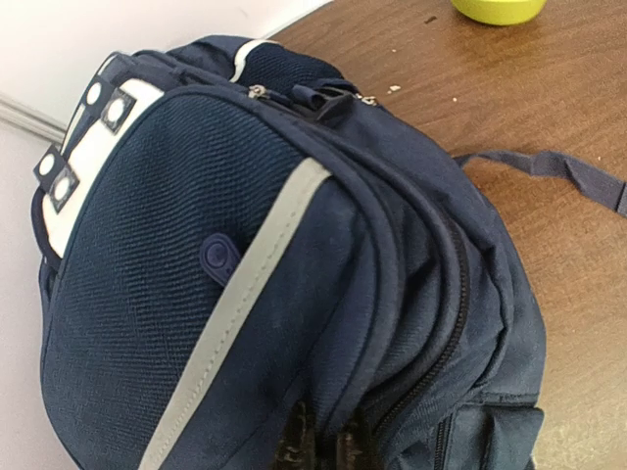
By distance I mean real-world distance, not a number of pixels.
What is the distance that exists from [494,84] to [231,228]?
9.85 inches

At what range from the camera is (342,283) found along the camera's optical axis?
0.094 meters

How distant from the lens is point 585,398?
16.1 cm

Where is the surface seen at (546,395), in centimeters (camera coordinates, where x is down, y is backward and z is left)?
(10.2, -17.4, -15.3)

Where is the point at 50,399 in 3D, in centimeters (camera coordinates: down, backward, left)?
(9.6, -14.1, 16.8)

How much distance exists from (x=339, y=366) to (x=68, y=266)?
0.151 metres

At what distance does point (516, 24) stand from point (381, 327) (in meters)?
0.321

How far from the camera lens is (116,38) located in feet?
0.984

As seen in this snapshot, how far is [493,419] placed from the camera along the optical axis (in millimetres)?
138

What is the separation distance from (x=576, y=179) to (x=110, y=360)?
309 mm

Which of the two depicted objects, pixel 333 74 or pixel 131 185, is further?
pixel 333 74

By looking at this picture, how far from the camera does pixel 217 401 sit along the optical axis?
10.5 centimetres

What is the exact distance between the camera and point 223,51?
224mm

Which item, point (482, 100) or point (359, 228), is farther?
point (482, 100)

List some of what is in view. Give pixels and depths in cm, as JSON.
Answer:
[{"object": "student bag", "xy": [197, 295], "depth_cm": 11.0}]

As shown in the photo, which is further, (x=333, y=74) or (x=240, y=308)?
(x=333, y=74)

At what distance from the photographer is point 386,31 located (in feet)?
0.932

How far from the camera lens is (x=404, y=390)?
95mm
